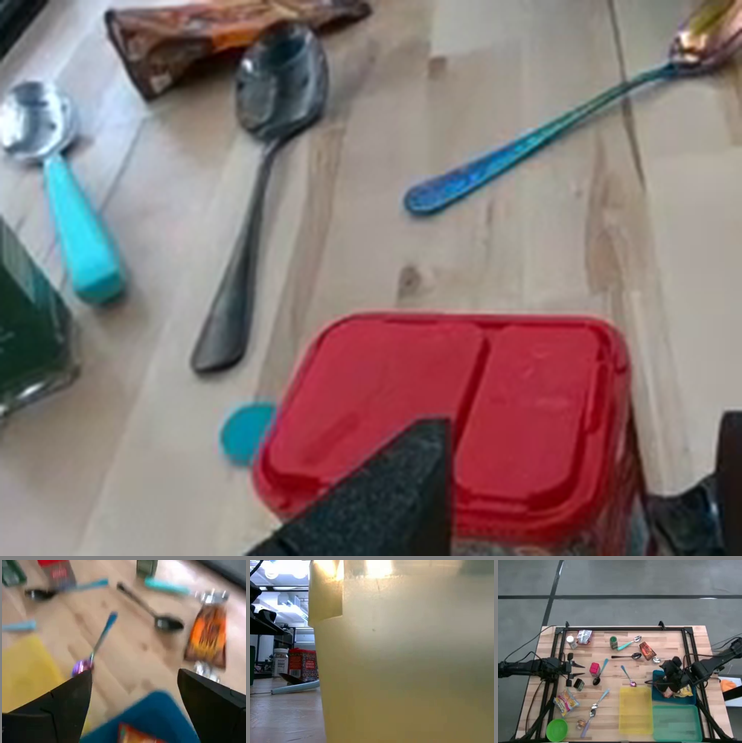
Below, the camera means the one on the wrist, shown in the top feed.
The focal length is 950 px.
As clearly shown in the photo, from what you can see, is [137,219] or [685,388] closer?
[685,388]

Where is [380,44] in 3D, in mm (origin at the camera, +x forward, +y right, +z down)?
(465, 6, -114)

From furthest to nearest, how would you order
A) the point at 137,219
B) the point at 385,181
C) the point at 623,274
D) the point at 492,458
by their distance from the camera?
1. the point at 137,219
2. the point at 385,181
3. the point at 623,274
4. the point at 492,458

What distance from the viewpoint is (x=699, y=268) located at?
0.285 metres

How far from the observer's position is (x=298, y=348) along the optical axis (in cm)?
31.8

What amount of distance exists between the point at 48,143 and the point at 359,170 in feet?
0.566

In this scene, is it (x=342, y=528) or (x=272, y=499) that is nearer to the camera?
(x=342, y=528)

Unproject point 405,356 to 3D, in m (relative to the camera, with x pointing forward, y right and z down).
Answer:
(0.181, 0.007, 0.015)

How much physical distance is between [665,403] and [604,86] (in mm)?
169

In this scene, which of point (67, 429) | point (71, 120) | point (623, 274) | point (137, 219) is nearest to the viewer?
point (623, 274)

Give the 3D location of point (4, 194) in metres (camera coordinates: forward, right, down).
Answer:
(0.464, -0.168, -0.039)

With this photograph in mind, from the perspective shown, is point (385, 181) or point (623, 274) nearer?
point (623, 274)

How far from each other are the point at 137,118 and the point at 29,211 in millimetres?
72

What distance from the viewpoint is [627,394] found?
167 millimetres

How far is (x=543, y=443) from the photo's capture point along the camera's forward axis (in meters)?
0.156

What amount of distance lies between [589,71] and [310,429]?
265 millimetres

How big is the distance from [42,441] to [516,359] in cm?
20.6

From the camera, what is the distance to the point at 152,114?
1.573 feet

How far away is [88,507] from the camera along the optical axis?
0.966 feet

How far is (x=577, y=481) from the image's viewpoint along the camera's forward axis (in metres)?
0.150

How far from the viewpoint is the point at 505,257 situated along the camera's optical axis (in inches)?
12.57

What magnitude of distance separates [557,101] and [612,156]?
0.161ft

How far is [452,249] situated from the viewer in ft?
1.085
